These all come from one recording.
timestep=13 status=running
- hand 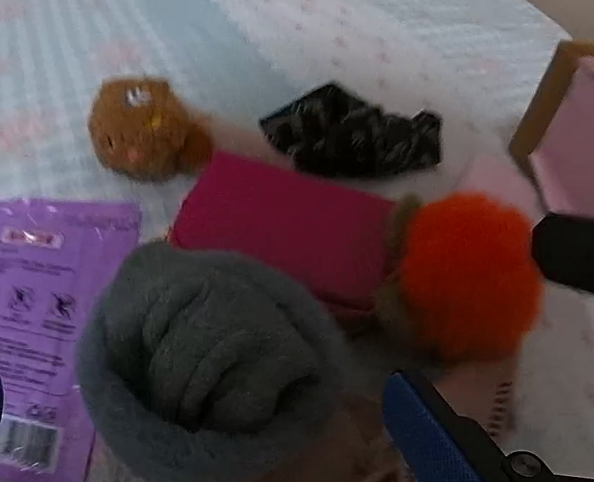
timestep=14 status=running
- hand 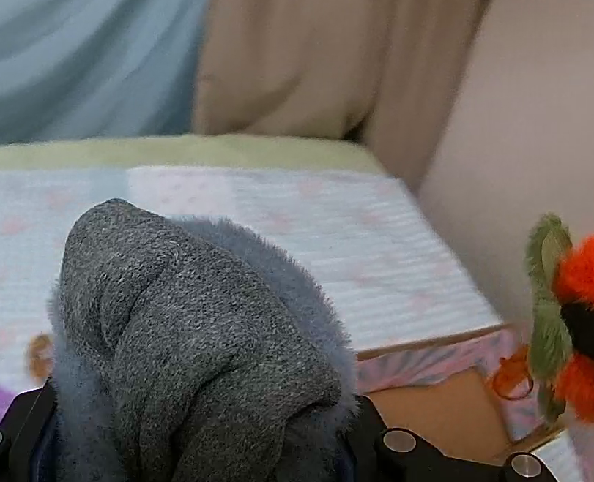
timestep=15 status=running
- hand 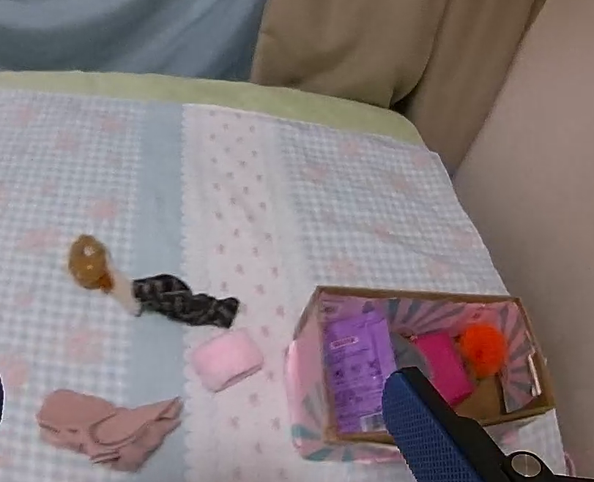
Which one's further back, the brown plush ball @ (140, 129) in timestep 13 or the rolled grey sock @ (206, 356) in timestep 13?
brown plush ball
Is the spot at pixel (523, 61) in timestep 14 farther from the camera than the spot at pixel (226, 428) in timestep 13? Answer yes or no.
yes
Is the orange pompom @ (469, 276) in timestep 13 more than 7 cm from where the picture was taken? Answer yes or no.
yes
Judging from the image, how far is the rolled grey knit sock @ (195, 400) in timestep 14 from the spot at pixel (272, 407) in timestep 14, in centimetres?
1.4
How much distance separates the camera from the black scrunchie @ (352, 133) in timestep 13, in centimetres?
25.7
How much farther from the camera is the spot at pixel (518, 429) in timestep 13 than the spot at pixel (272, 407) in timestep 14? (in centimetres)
12.4
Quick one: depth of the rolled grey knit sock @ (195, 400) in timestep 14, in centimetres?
7.8
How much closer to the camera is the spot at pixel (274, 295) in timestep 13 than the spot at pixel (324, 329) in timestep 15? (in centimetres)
36.7
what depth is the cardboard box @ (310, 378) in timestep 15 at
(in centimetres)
46.6
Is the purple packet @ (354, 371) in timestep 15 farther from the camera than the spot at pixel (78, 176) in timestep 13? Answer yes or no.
yes
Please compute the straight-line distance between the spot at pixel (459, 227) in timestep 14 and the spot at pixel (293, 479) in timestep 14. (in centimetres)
104.3
